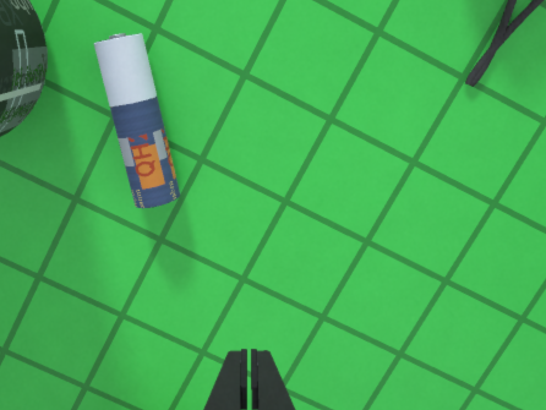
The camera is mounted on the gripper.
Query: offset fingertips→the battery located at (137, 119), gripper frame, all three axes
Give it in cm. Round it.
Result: Left by 4cm, up by 4cm, forward by 9cm.
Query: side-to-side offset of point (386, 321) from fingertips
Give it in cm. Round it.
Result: Right by 6cm.
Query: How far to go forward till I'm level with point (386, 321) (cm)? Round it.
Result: 11cm.
